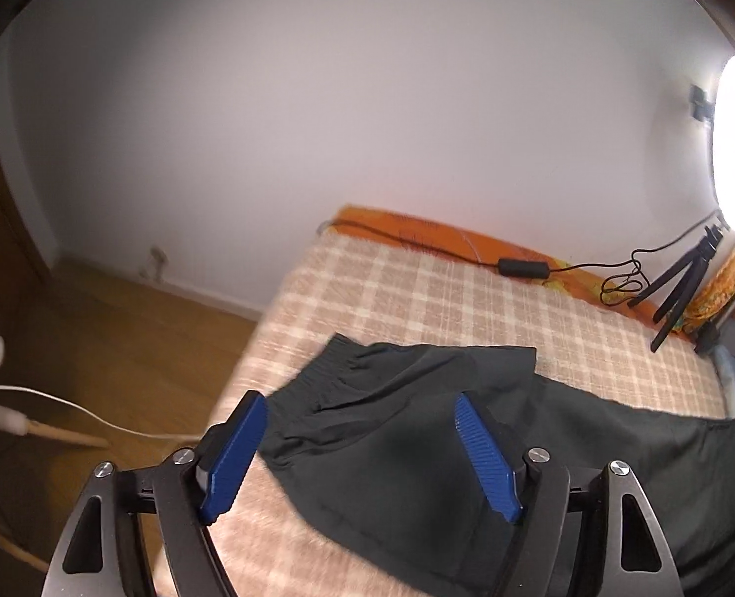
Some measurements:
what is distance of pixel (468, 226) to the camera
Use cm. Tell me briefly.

The z-distance from the camera to pixel (468, 226) is 35.9 cm.

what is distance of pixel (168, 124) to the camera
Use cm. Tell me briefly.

The z-distance from the camera to pixel (168, 124) is 32.4 cm.

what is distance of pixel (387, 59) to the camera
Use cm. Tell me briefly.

The z-distance from the camera to pixel (387, 59) is 22.9 cm.

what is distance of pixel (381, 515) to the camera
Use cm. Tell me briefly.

The z-distance from the camera to pixel (381, 515) is 14.5 cm.

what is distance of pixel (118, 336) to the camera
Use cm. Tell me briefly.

The z-distance from the camera to pixel (118, 336) is 57.2 cm.

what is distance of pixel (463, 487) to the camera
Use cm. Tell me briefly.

The z-distance from the camera to pixel (463, 487) is 15.3 cm.

